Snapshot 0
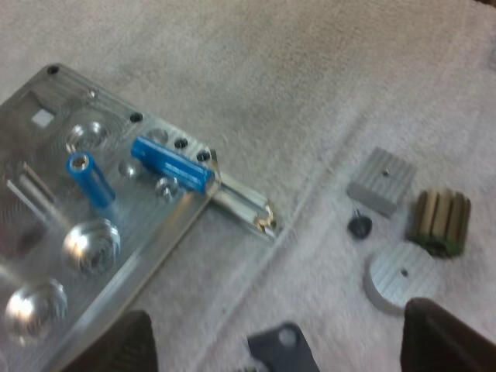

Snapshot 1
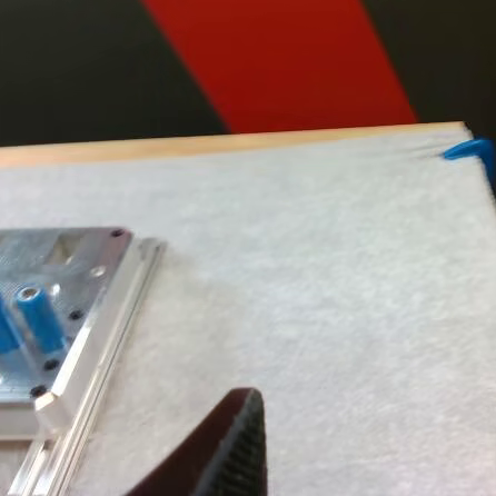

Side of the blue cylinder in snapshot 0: left.
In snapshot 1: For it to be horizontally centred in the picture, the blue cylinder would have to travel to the right.
